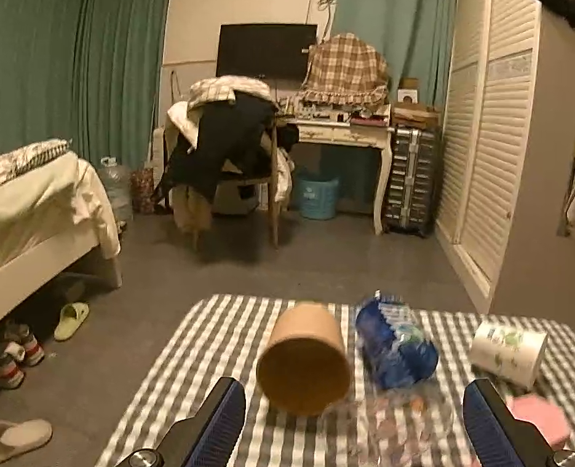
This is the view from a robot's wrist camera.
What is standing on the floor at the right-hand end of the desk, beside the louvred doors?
It is a dark, upright suitcase.
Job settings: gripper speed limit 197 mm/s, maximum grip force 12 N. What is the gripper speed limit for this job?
The gripper speed limit is 197 mm/s.
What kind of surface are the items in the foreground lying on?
They are lying on a black-and-white checked cloth.
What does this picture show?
A gripper reaches towards a few discarded-looking items on a checked cloth, with a lived-in bedroom behind them.
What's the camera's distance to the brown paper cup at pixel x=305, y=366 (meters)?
approximately 0.38 m
